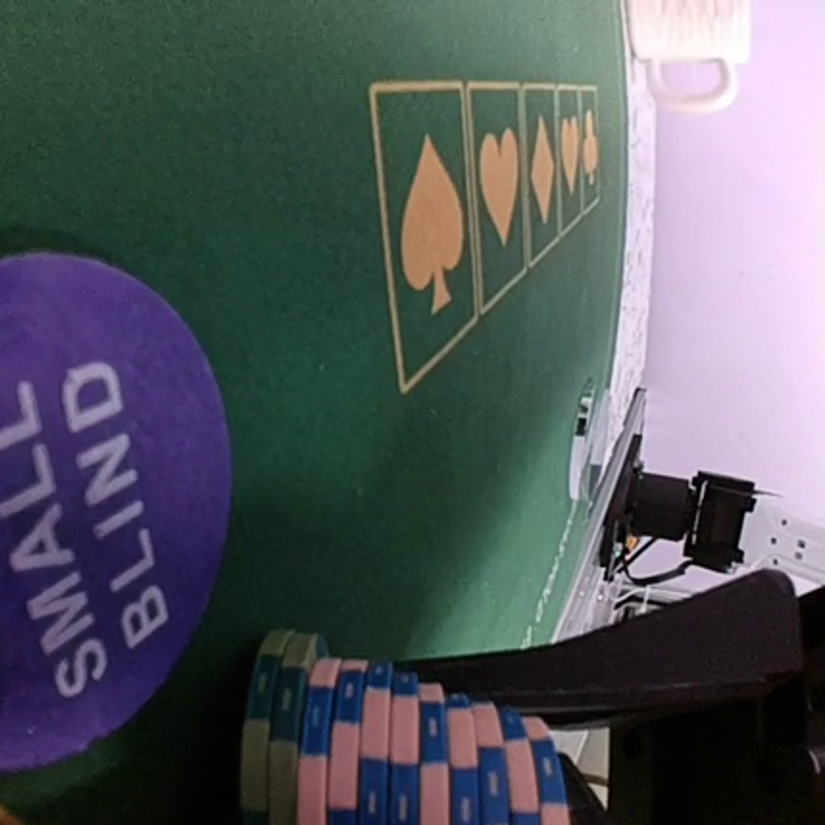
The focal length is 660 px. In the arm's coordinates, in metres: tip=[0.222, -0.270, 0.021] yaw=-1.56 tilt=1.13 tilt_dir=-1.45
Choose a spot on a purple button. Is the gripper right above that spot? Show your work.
Purple button: at (16, 491)
Where the gripper would land: (293, 742)
Offset right in the picture ≈ -0.038 m
Offset up in the picture ≈ 0.061 m
Picture right, in the arm's axes = (cos(yaw), sin(yaw)) = (cos(-1.56), sin(-1.56)) = (0.011, -1.000)
Picture up, in the arm's axes = (-sin(yaw), cos(yaw)) = (1.000, 0.011)
Move = offset right × picture right + offset up × picture up = -0.038 × (0.011, -1.000) + 0.061 × (1.000, 0.011) = (0.061, 0.039) m
Goal = tip + move = (0.222, -0.270) + (0.061, 0.039) = (0.283, -0.231) m
Length of the move = √(0.061² + 0.039²) = 0.072 m
Lined up (within 0.02 m)? 0.072 ≥ 0.02, so no
